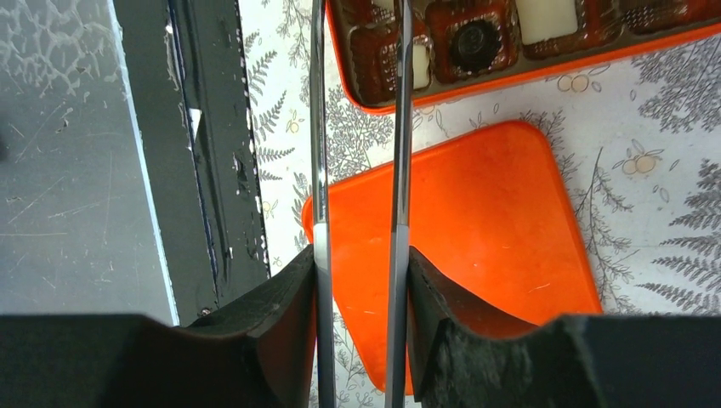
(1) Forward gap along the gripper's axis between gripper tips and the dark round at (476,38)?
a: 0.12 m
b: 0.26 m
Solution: a
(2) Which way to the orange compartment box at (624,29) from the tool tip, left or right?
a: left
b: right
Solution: b
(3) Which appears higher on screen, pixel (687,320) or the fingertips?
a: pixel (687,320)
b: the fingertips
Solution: b
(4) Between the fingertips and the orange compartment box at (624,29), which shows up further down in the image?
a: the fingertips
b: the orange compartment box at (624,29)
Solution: a
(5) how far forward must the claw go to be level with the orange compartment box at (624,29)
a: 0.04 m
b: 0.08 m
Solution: b
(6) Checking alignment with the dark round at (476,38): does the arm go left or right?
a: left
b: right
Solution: b
